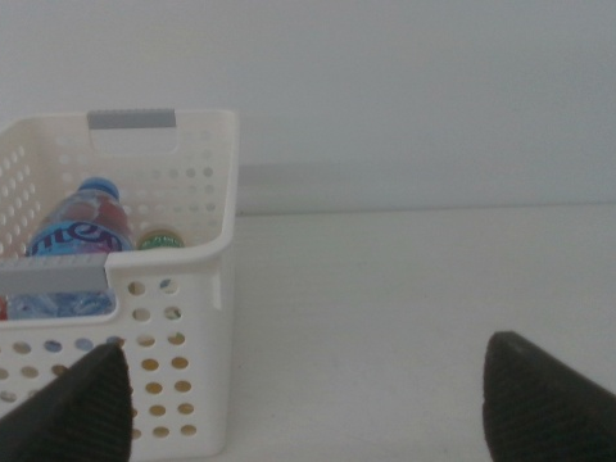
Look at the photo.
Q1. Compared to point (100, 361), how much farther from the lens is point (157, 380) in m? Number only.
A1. 0.191

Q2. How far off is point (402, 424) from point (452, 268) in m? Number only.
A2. 0.215

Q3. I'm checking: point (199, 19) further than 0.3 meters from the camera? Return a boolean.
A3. true

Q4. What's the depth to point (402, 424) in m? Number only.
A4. 0.376

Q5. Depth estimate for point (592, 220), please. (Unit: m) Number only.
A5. 0.649

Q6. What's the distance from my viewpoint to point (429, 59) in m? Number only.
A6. 0.595

